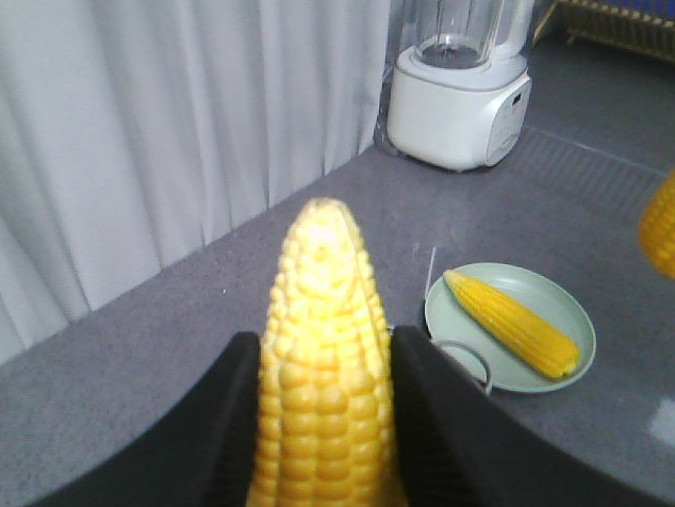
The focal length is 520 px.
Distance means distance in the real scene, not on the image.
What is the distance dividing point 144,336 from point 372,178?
0.454 meters

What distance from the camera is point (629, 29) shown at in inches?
45.96

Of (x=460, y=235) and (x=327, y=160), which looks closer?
(x=460, y=235)

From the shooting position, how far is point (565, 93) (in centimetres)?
113.8

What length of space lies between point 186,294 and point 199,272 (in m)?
0.043

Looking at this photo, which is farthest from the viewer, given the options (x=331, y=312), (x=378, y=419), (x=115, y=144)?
(x=115, y=144)

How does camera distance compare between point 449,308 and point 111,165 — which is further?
point 449,308

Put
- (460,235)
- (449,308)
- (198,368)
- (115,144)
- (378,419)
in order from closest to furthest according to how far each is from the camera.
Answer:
(378,419) → (115,144) → (198,368) → (449,308) → (460,235)

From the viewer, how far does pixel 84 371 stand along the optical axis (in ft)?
1.969

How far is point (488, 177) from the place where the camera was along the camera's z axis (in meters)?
0.908

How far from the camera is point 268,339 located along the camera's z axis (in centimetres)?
10.5

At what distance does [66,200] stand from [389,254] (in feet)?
1.379

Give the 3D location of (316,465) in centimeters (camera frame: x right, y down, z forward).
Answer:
(-0.3, 2.7, 6.8)

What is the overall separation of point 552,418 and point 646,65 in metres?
1.023

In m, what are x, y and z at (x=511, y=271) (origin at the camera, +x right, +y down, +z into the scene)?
(0.231, 0.023, 0.709)

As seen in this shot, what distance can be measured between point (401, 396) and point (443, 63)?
0.823 m

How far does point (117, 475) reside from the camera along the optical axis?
68 mm

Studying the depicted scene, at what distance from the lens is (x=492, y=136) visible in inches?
33.19

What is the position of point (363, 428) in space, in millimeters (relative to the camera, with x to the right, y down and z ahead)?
(4, 26, 79)

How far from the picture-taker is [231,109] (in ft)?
2.298

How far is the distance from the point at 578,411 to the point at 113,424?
0.494 m

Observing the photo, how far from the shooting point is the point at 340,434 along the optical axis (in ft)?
0.299
